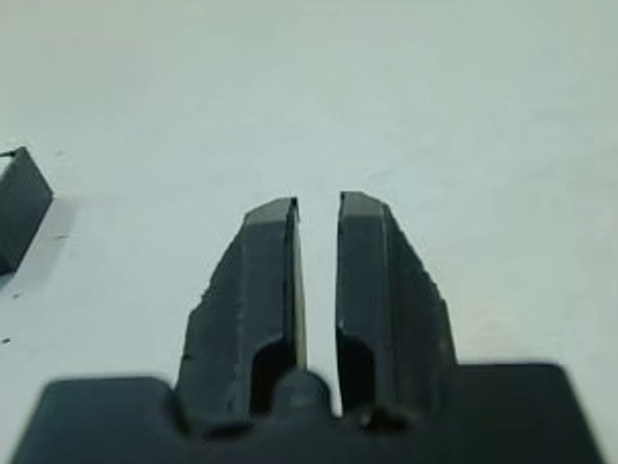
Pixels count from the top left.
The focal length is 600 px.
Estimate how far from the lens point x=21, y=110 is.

~34 cm

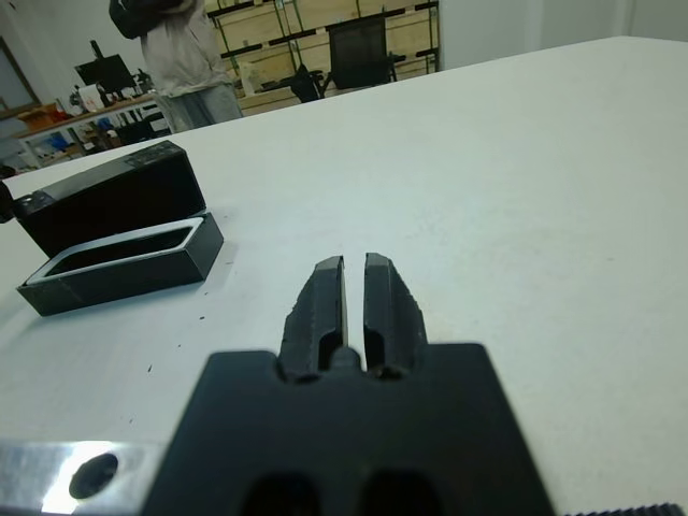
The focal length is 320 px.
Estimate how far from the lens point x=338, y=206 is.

~24 cm

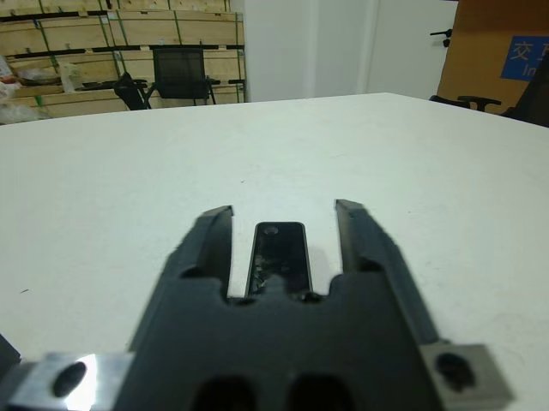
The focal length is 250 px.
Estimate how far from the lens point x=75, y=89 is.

~198 cm

